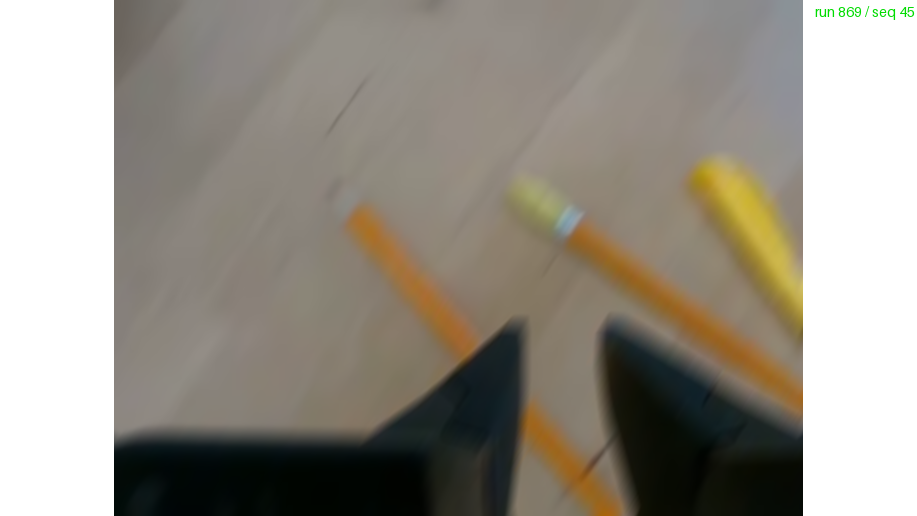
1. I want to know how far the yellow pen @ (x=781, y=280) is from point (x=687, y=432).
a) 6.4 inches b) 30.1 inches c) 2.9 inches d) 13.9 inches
a) 6.4 inches
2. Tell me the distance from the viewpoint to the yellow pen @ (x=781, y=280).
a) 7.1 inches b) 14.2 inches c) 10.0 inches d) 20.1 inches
a) 7.1 inches
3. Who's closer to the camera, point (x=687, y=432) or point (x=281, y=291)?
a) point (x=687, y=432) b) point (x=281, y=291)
a) point (x=687, y=432)
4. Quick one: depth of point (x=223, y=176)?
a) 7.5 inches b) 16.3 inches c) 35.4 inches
a) 7.5 inches
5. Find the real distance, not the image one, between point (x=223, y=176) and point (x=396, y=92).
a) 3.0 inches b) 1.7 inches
a) 3.0 inches
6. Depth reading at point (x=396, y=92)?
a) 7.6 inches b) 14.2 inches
a) 7.6 inches
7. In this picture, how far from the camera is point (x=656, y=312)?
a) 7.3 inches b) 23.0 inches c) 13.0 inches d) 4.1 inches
a) 7.3 inches
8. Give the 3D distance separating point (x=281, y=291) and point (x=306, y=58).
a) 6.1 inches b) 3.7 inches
b) 3.7 inches
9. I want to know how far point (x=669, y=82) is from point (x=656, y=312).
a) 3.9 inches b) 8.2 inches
a) 3.9 inches
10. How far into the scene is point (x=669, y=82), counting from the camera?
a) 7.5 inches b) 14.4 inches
a) 7.5 inches
